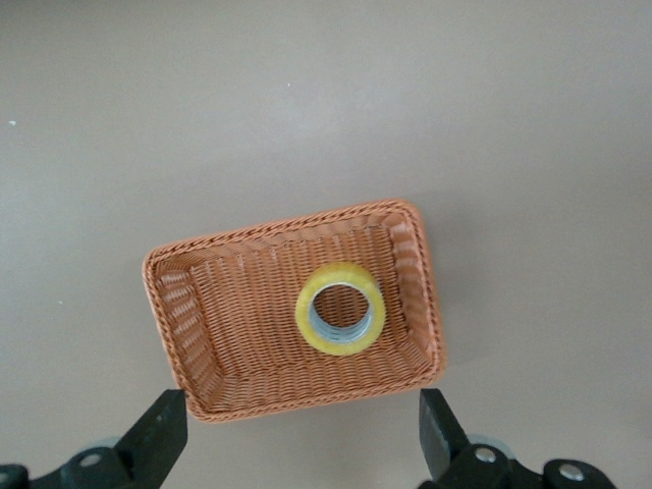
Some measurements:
the basket at pixel column 203, row 307 left or right of hand - Left
distance from fingertips to the tape - 37.4 cm
